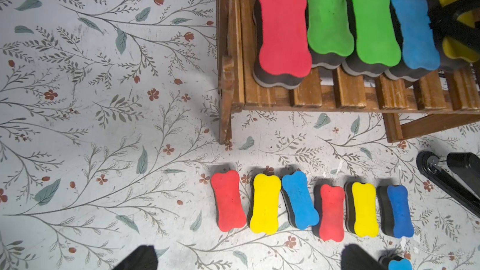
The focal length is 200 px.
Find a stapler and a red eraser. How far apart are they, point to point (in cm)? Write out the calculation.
Stapler: at (471, 171), depth ≈ 28.0 cm
Red eraser: at (225, 182), depth ≈ 25.6 cm
Gap across the image ≈ 34.8 cm
Depth gap = 28.0 - 25.6 = 2.4 cm
Total distance = √(gap across the image² + depth gap²) = √(34.8² + 2.4²) = 34.9 cm
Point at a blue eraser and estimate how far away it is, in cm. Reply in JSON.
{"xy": [293, 182], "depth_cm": 27.4}
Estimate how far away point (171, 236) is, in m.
0.252
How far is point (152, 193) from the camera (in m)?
0.259
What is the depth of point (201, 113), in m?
0.290
